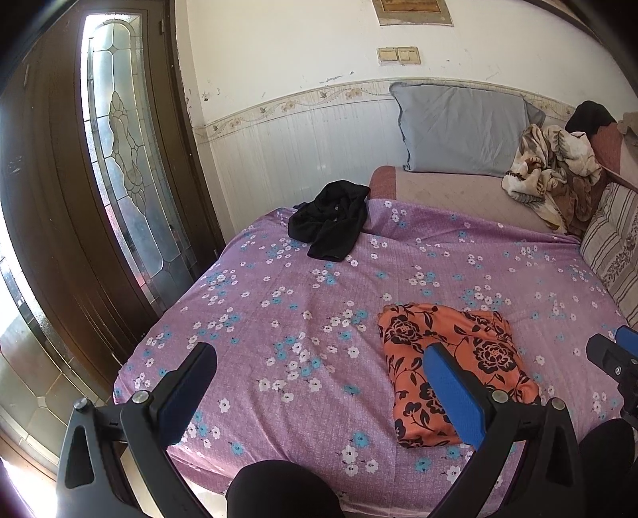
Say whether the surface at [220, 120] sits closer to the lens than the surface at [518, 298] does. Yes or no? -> No.
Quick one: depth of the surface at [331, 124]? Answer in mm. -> 907
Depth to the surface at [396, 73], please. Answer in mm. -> 706
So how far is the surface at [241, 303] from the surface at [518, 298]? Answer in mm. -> 704
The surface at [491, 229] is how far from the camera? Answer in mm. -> 628
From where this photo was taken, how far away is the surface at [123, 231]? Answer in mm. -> 731
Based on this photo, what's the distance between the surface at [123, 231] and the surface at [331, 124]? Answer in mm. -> 970
